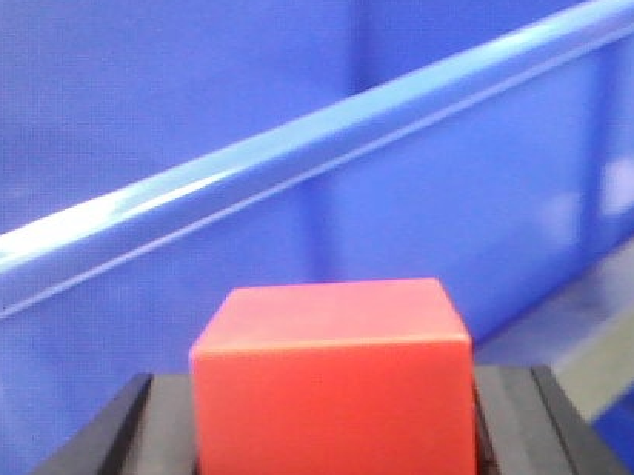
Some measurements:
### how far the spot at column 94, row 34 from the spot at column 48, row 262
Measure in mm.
354 mm

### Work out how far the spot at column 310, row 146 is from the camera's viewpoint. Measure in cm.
26.6 cm

